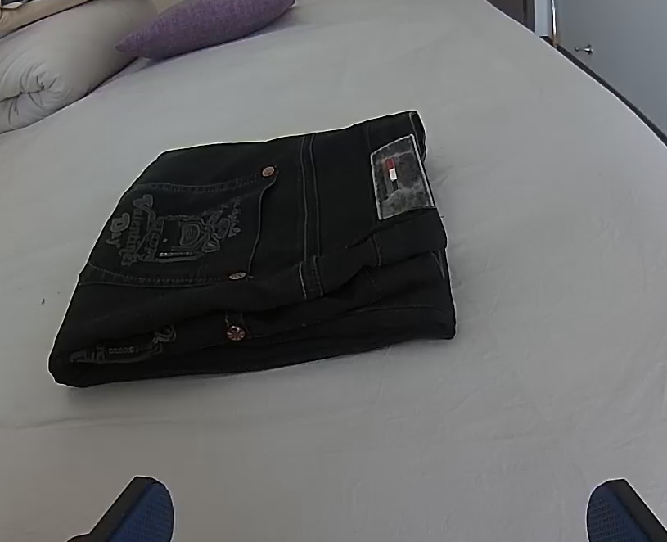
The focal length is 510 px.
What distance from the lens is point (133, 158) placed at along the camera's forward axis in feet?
1.734

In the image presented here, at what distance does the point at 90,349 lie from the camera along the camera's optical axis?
254mm

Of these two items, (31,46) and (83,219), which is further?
(31,46)

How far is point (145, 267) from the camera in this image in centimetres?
29.7

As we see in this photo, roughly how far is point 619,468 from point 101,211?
0.448 meters

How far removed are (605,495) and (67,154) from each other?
2.453 feet

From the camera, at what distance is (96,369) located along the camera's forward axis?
25.8cm

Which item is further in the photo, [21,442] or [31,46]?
[31,46]

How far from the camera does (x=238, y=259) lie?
0.285 meters

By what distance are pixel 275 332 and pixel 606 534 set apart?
0.182 metres

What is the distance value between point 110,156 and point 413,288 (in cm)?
46.9

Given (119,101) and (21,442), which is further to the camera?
(119,101)

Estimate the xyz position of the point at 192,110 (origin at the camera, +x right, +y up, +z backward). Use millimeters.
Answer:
(-181, 209, -616)

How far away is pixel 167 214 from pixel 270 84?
34.9 cm

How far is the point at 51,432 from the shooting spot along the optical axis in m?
0.235

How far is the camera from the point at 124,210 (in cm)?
34.3

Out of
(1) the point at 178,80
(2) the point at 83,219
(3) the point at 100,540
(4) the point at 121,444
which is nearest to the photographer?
(3) the point at 100,540

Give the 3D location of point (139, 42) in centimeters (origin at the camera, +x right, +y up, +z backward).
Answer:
(-48.5, 57.7, -111.1)

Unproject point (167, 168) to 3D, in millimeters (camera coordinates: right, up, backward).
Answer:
(-131, 83, -383)

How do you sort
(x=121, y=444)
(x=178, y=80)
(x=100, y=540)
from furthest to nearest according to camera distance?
(x=178, y=80), (x=121, y=444), (x=100, y=540)

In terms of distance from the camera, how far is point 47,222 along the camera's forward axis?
46.7 cm

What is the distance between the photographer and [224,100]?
61.4cm

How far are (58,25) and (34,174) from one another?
65.1 cm
